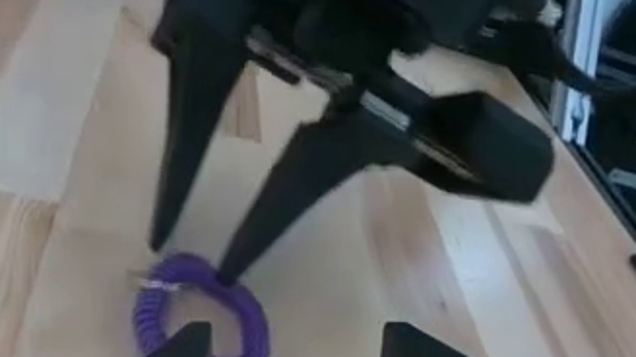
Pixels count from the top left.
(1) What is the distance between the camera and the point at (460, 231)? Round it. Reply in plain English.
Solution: Relative to the camera, the point at (460, 231) sits at a depth of 33 centimetres.
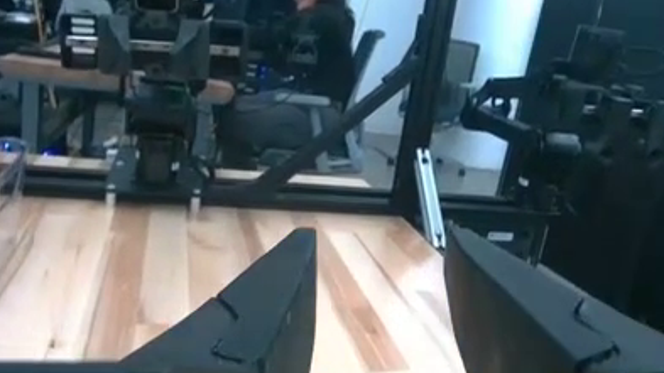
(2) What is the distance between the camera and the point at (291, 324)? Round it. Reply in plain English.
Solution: Relative to the camera, the point at (291, 324) sits at a depth of 8 centimetres.
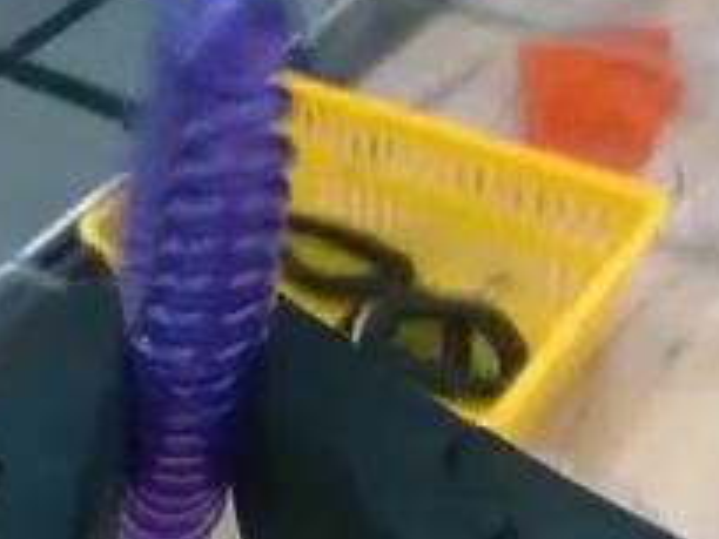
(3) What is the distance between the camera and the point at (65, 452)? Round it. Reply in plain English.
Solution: Relative to the camera, the point at (65, 452) sits at a depth of 7 centimetres.
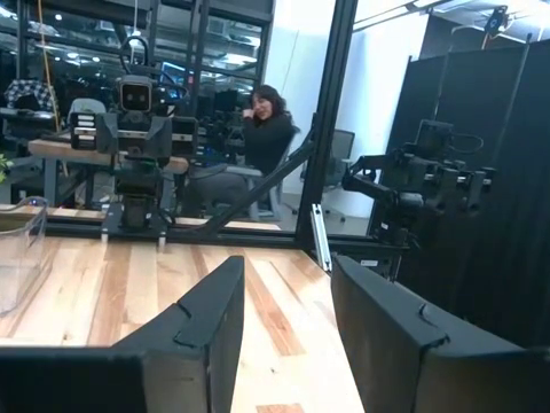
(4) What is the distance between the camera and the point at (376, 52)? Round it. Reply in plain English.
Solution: Relative to the camera, the point at (376, 52) sits at a depth of 368 centimetres.
